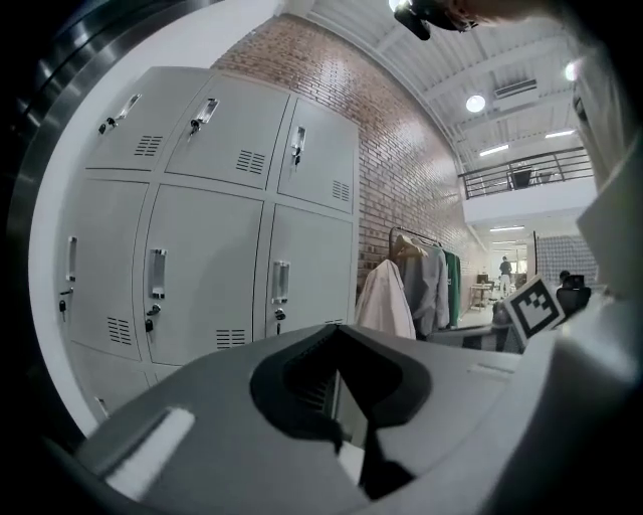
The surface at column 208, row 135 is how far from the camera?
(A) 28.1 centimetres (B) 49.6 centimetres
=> A
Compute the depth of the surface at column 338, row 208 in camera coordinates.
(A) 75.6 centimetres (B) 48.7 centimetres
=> B
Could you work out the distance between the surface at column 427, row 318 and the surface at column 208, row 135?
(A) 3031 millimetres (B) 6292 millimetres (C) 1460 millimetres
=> C
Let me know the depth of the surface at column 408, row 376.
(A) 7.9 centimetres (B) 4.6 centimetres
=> B
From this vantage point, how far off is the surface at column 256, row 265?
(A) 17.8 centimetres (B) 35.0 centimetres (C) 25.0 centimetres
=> B
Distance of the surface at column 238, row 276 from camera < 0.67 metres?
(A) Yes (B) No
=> A
